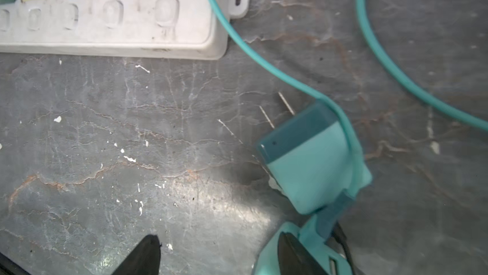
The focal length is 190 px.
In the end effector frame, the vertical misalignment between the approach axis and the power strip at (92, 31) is 0.087 meters up.
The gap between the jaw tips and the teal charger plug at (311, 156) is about 0.063 meters.
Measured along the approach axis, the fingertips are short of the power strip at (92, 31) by 0.089 meters.
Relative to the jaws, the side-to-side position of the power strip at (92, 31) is 0.086 meters to the left.
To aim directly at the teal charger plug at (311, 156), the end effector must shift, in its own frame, up.
